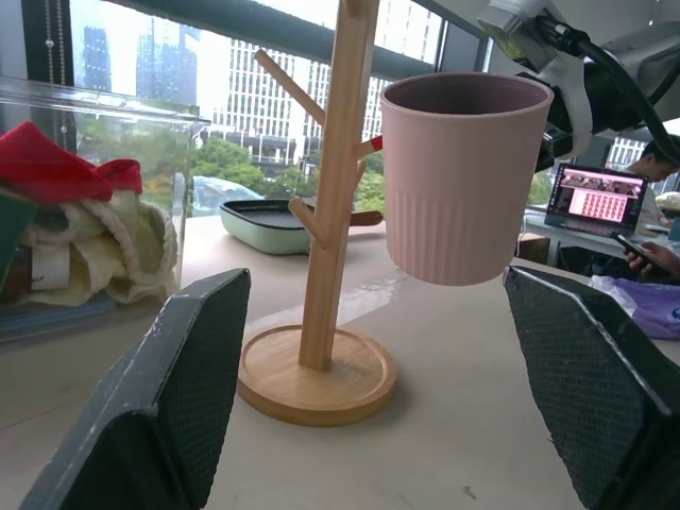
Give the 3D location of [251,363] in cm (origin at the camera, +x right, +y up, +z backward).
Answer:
(-6.5, -7.7, -30.3)

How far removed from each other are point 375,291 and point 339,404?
0.243m

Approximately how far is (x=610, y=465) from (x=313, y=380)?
0.245m

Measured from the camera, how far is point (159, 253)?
0.354m

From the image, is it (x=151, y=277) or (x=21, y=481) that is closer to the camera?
(x=21, y=481)

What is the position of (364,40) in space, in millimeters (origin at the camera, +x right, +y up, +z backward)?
(13, 120, -235)

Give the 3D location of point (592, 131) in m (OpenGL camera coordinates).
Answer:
(0.188, 0.094, -0.315)

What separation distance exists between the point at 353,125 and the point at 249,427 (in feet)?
0.625

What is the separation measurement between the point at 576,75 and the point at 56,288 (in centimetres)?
39.2

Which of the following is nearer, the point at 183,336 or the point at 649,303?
the point at 183,336

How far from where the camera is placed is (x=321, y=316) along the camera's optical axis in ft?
0.969

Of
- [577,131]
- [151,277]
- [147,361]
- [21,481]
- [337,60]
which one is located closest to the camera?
[147,361]

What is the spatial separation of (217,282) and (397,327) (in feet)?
1.130

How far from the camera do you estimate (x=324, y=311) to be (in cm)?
29.4

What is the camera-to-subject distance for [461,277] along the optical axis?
0.825 ft

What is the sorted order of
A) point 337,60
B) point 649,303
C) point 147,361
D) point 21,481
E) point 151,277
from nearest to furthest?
1. point 147,361
2. point 21,481
3. point 337,60
4. point 151,277
5. point 649,303

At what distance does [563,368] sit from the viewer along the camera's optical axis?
0.074 metres

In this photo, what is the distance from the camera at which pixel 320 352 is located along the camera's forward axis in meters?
0.304

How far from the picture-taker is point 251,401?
0.272 meters

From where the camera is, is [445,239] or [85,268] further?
[85,268]

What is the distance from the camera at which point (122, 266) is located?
328mm

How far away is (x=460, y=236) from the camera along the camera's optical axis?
0.744ft
